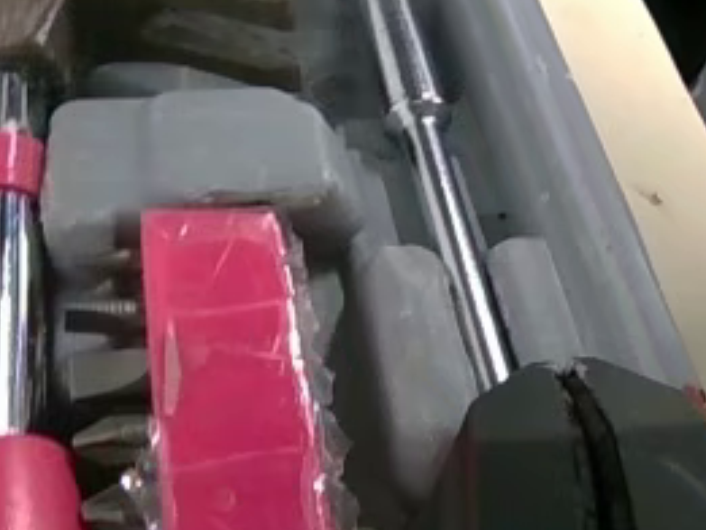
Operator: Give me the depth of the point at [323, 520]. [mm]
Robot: 100 millimeters
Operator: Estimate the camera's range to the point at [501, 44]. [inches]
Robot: 5.7 inches
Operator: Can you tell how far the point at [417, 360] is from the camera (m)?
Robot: 0.115 meters
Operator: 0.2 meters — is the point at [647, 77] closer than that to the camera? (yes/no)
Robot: yes
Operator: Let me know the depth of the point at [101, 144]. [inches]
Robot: 5.1 inches
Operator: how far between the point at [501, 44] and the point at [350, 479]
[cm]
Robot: 6.7 centimeters
